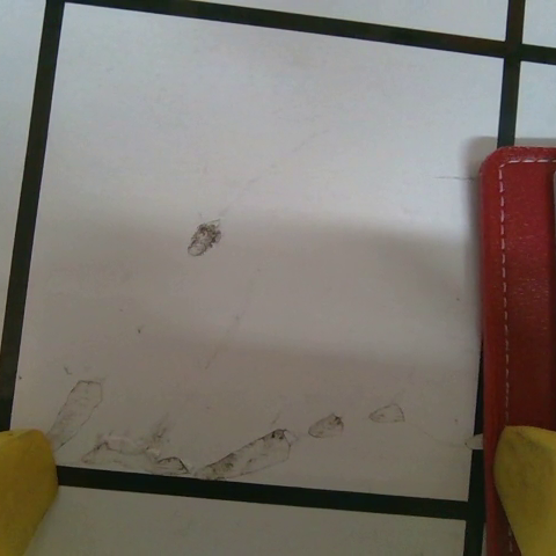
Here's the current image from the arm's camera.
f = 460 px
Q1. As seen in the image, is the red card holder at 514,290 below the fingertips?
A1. no

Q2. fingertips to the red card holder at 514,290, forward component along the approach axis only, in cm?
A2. 1.4

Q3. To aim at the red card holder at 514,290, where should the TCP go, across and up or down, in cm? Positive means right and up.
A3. (+5.0, +2.9)

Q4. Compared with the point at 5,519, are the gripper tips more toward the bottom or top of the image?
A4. top

